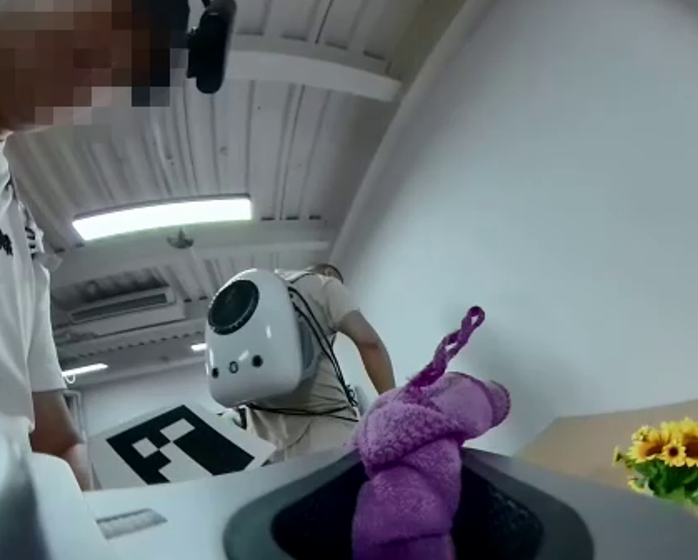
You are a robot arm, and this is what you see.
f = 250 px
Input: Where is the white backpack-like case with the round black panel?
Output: On a person's back
Input: Looking at this photo, what's the depth of the cloth seen at column 408, row 490? (Unit: inches) Reply in plain English.
Output: Looks like 2.4in.
Input: How much distance separates the camera from pixel column 520, row 242? (Unit: inches) Reply in plain English.
Output: Maybe 32.4in.
Input: Work out whether pixel column 367, row 125 or pixel column 603, row 137 is the more distant one. Reply in plain English.
Output: It's pixel column 367, row 125.
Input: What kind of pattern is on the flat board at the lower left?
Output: Black and white square marker pattern
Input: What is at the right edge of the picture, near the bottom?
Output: It is a bunch of yellow flowers with green leaves.
